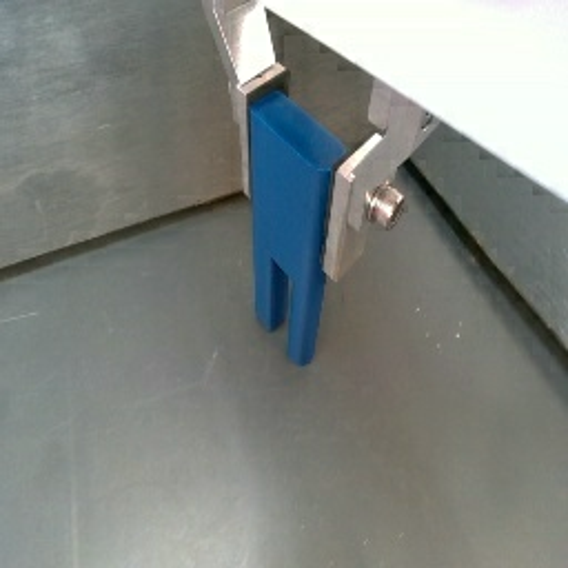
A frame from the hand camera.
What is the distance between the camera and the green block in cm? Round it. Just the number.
Green block not found.
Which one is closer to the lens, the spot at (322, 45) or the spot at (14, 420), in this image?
spot at (14, 420)
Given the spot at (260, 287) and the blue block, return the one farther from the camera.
spot at (260, 287)
